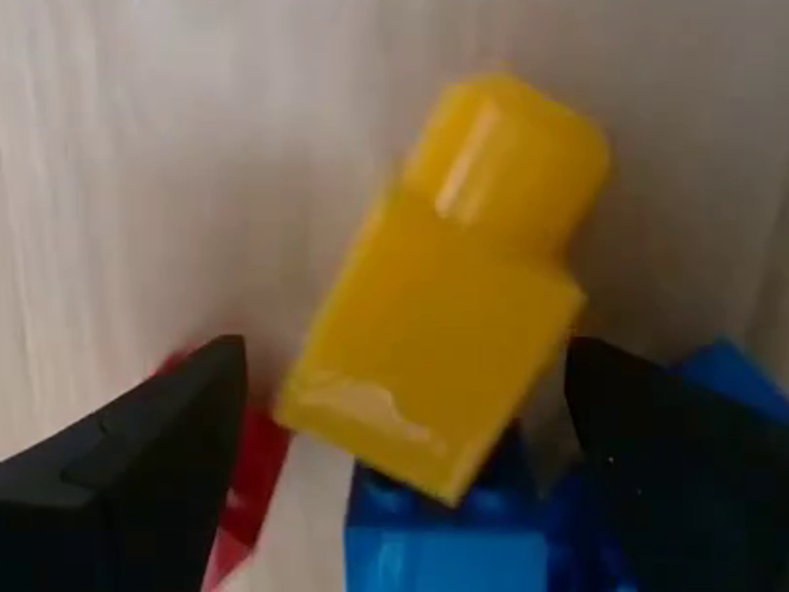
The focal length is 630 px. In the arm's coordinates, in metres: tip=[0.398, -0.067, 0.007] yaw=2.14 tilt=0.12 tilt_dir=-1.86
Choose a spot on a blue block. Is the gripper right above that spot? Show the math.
Blue block: at (430, 531)
Where the gripper would land: (405, 374)
Error right in the picture ≈ 0.004 m
Error up in the picture ≈ -0.017 m
Picture right, in the arm's axes = (cos(yaw), sin(yaw)) = (cos(2.14), sin(2.14)) = (-0.539, 0.842)
Picture up, in the arm's axes = (-sin(yaw), cos(yaw)) = (-0.842, -0.539)
Move = error right * picture right + error up * picture up = 0.004 * (-0.539, 0.842) + (-0.017) * (-0.842, -0.539) = (0.012, 0.013) m
Target = tip + move = (0.398, -0.067) + (0.012, 0.013) = (0.410, -0.054) m
Length of the move = sqrt(0.012^2 + 0.013^2) = 0.018 m
Lined up (within 0.02 m)? 0.018 < 0.02, so yes
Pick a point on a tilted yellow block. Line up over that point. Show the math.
Tilted yellow block: at (449, 306)
Where the gripper would land: (405, 374)
Error right in the picture ≈ 0.006 m
Error up in the picture ≈ 0.019 m
Picture right, in the arm's axes = (cos(yaw), sin(yaw)) = (cos(2.14), sin(2.14)) = (-0.539, 0.842)
Picture up, in the arm's axes = (-sin(yaw), cos(yaw)) = (-0.842, -0.539)
Move = error right * picture right + error up * picture up = 0.006 * (-0.539, 0.842) + 0.019 * (-0.842, -0.539) = (-0.019, -0.005) m
Target = tip + move = (0.398, -0.067) + (-0.019, -0.005) = (0.379, -0.072) m
Length of the move = sqrt((-0.019)^2 + (-0.005)^2) = 0.01965 m
Lined up to begin with (within 0.02 m)? 0.01965 < 0.02, so yes
